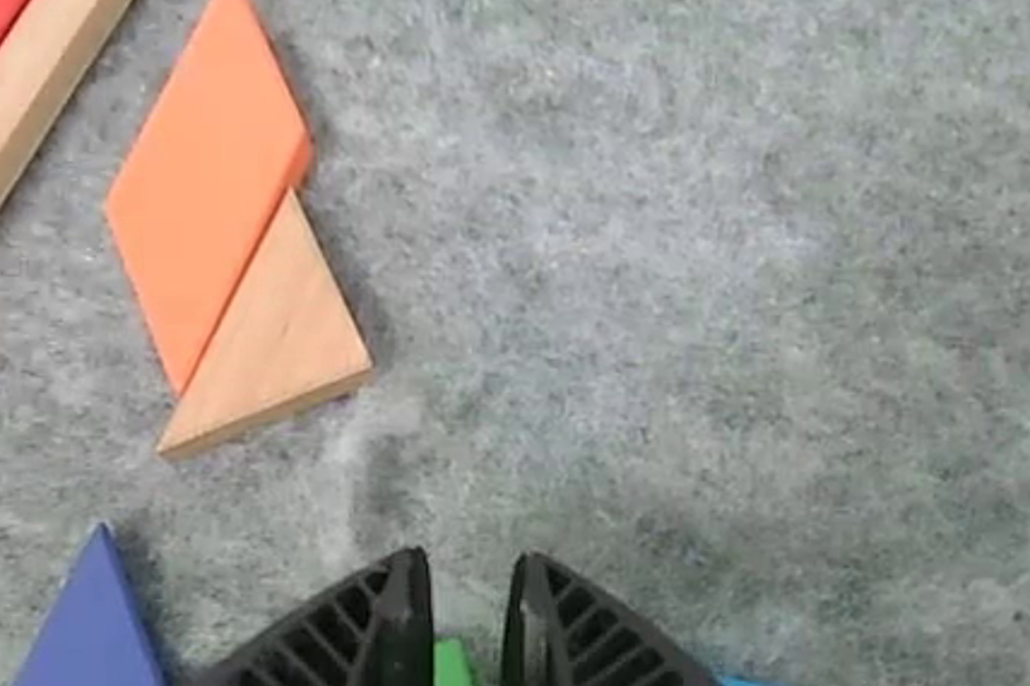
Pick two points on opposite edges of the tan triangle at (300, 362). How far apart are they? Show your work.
Actual size ~ 2.4 cm
Edge pixels: (221, 320), (351, 389)
Size in the image = sqrt((351 - 221)**2 + (389 - 320)**2) = 147 px
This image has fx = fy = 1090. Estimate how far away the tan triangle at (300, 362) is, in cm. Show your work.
Distance = focal length * actual size / size in the image = 1090 * 2.4 / 147 = 17.8 cm
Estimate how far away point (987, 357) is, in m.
0.19
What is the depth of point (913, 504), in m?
0.18
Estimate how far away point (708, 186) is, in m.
0.19
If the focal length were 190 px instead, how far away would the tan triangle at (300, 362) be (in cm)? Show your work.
Distance = focal length * actual size / size in the image = 190 * 2.4 / 147 = 3.1 cm
